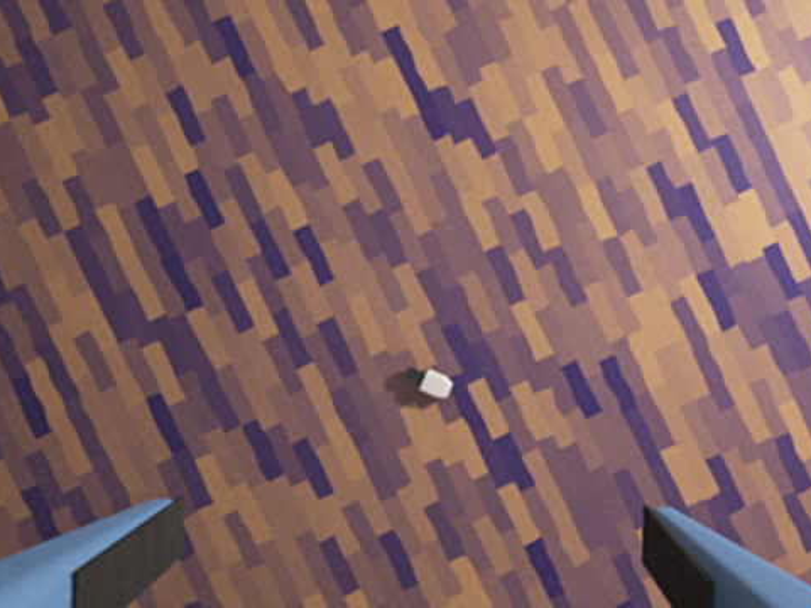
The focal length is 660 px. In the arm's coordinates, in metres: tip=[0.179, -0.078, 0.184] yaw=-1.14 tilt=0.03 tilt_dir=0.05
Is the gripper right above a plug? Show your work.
Plug: at (429, 382)
Where the gripper would land: (444, 385)
Error right in the picture: about -0.009 m
Error up in the picture: about 0.001 m
Picture right, in the arm's axes = (cos(yaw), sin(yaw)) = (cos(-1.14), sin(-1.14)) = (0.418, -0.909)
Picture up, in the arm's axes = (-sin(yaw), cos(yaw)) = (0.909, 0.418)
Move = error right * picture right + error up * picture up = -0.009 * (0.418, -0.909) + 0.001 * (0.909, 0.418) = (-0.003, 0.009) m
New position = tip + move = (0.179, -0.078) + (-0.003, 0.009) = (0.176, -0.069) m
Length of the move = sqrt((-0.003)^2 + 0.009^2) = 0.009 m
Lined up (within 0.02 m)? 0.009 < 0.02, so yes
